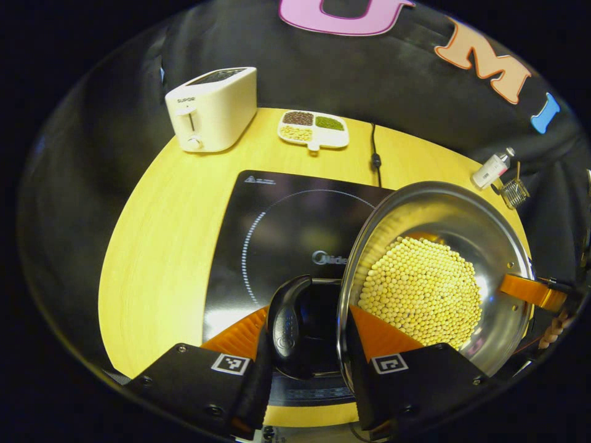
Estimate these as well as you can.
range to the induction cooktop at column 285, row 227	22.6 cm
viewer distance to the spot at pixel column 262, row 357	7.4 cm
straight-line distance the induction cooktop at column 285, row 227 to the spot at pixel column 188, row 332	20.3 cm
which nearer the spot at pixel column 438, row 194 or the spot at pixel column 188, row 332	the spot at pixel column 438, row 194
